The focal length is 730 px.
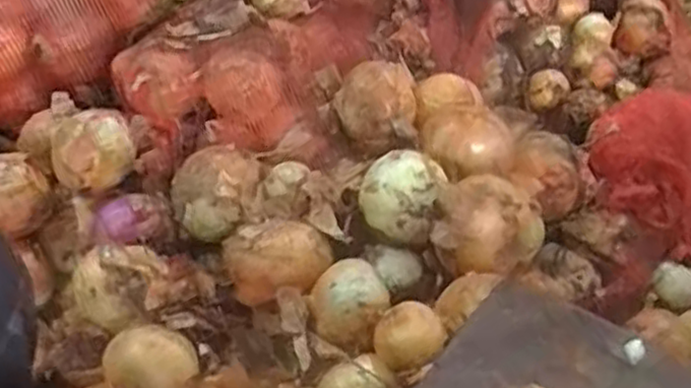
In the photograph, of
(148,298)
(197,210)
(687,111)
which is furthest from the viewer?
(687,111)

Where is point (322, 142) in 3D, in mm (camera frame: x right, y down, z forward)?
(-26, -58, 831)

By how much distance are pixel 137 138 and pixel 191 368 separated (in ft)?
0.921

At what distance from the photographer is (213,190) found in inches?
28.72

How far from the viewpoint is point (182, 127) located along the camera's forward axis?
2.642ft

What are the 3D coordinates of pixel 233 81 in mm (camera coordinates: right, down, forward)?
(-120, -120, 783)

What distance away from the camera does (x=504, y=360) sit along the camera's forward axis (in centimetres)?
46.6

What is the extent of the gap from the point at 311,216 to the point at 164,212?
0.509ft

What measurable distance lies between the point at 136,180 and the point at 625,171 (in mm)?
575

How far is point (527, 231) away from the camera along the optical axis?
0.697 metres

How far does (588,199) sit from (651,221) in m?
0.116

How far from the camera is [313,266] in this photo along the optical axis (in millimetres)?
691

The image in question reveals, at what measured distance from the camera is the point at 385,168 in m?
0.718

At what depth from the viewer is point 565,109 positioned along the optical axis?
3.109 feet

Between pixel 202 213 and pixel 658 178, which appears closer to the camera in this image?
pixel 202 213

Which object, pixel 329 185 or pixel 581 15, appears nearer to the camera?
pixel 329 185

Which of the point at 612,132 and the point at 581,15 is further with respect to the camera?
the point at 581,15

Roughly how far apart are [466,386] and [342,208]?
1.048ft

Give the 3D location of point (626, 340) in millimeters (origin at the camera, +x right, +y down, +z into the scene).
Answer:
(185, 96, 480)

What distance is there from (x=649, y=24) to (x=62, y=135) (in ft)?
2.682

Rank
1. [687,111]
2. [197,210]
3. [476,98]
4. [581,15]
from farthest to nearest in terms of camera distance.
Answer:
1. [581,15]
2. [687,111]
3. [476,98]
4. [197,210]

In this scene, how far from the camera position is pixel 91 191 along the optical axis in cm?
77.7

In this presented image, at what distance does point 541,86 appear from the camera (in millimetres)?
965
